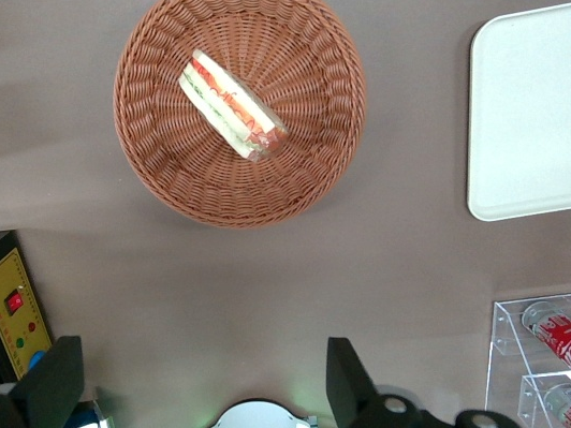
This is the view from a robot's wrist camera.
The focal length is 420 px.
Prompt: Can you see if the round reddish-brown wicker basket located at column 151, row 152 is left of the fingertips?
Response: Yes.

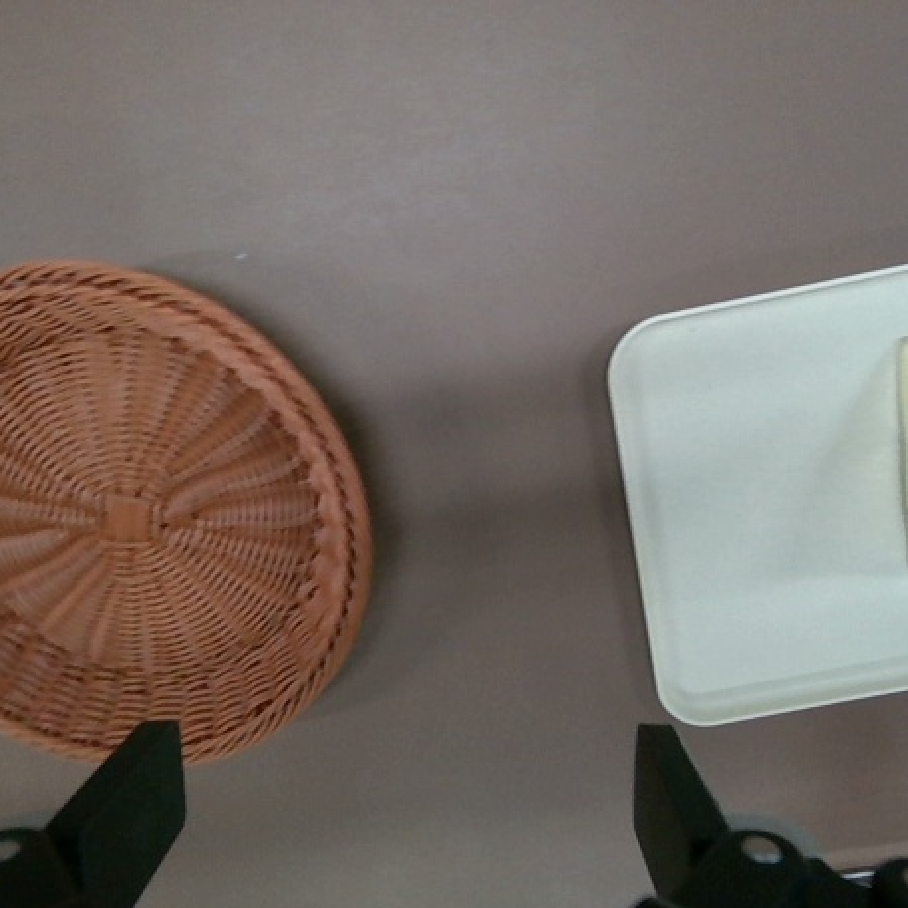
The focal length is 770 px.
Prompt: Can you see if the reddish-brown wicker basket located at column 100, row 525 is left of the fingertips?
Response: Yes.

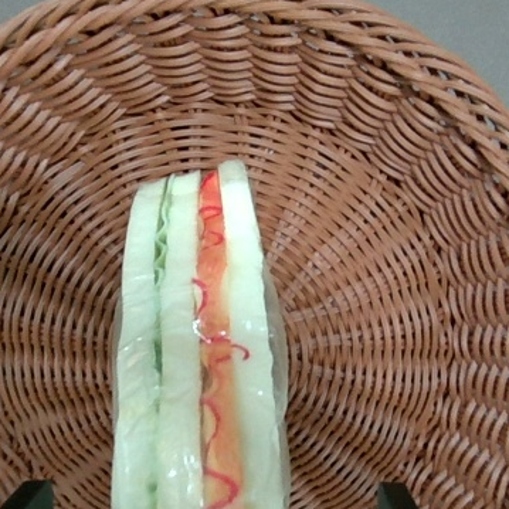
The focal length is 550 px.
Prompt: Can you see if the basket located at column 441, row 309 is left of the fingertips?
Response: No.

